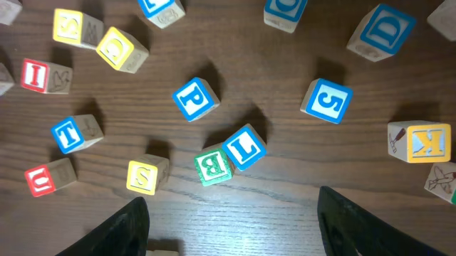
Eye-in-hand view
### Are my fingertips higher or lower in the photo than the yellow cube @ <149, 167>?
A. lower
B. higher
A. lower

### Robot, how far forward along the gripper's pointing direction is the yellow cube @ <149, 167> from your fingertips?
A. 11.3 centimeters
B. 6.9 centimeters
A. 11.3 centimeters

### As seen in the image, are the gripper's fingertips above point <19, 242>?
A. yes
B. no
A. yes

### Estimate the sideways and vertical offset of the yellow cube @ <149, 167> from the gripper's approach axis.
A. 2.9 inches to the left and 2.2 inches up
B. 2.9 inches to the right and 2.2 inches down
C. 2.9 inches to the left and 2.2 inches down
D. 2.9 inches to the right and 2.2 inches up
C. 2.9 inches to the left and 2.2 inches down

